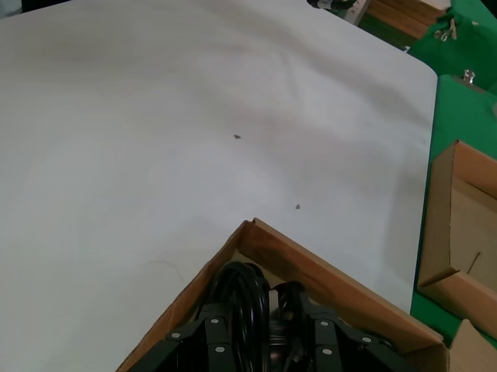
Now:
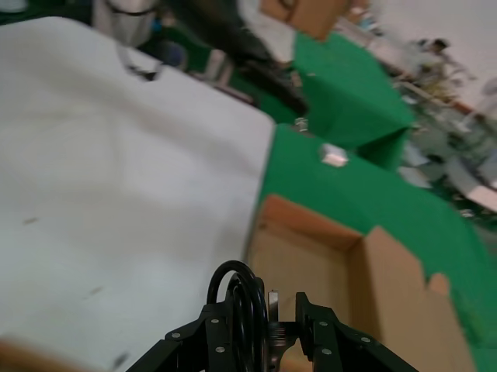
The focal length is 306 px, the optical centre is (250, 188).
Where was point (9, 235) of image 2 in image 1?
[223, 147]
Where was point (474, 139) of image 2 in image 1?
out of view
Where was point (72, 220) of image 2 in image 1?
[268, 142]
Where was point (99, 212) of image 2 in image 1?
[288, 139]
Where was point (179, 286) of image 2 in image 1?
[368, 218]
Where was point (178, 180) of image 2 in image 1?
[353, 120]
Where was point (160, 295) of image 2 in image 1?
[352, 223]
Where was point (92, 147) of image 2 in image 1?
[272, 80]
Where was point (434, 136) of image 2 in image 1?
out of view
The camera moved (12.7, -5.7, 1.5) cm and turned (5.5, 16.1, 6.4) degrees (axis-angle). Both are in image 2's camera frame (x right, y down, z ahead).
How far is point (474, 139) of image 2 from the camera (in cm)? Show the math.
Match in image 1: out of view, so can't triangulate
Depth ~ 480.6 cm
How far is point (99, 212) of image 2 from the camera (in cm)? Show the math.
Match in image 1: (288, 139)
Lens distortion: small
Without the rotation = (288, 139) rotated by (-5.5, -16.1, -6.4) degrees = (198, 170)
Disparity in x = 198 - 99 = 99 px
Pixels from centre = 198 - 250 = -52 px
Depth = (focal length * move right - pixels from centre * move ahead) / disparity = (306 * 12.7 - (-52) * 1.5) / 99 = (3886.2 - (-78)) / 99 = 3964.2 / 99 = 40.0 cm
